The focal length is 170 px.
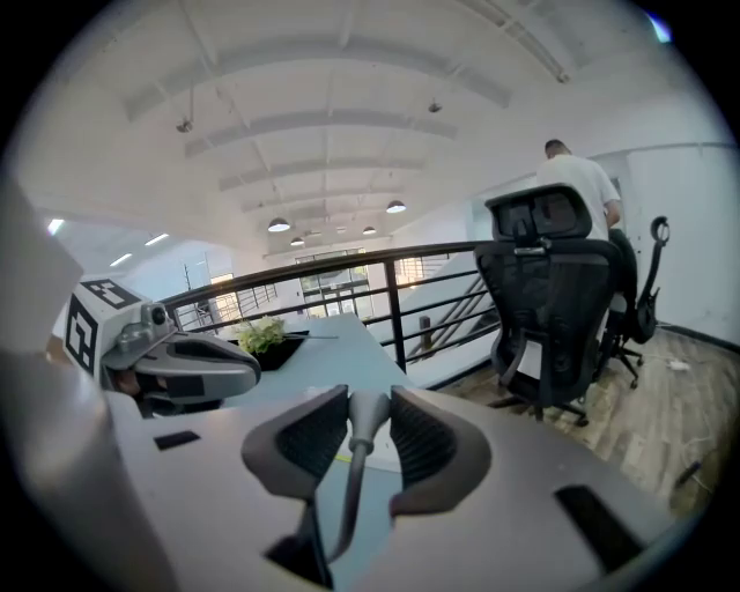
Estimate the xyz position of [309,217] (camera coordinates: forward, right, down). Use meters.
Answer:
(5.686, -2.245, -2.788)

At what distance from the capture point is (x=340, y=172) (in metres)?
4.062

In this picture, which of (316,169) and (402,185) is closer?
(316,169)

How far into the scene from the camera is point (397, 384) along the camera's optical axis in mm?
289

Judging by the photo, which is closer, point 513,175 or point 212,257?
point 513,175

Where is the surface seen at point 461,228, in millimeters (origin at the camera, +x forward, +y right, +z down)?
(3961, 2247, -1720)

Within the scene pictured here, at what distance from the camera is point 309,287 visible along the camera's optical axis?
6979 mm

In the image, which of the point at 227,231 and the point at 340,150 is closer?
the point at 340,150

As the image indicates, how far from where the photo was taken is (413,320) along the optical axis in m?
2.766

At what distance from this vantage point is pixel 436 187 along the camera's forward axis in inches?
167.29

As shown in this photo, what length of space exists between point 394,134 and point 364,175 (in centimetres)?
156.4

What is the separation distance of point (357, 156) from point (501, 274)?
4.720 m

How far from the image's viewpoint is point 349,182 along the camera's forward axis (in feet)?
15.171

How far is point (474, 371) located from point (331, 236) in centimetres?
636.7

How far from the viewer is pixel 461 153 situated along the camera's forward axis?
306.7cm

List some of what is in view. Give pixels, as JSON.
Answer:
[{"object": "grey plug", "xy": [357, 419]}]

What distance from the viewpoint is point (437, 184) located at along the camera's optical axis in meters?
4.171

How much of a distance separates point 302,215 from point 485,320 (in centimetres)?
623.4
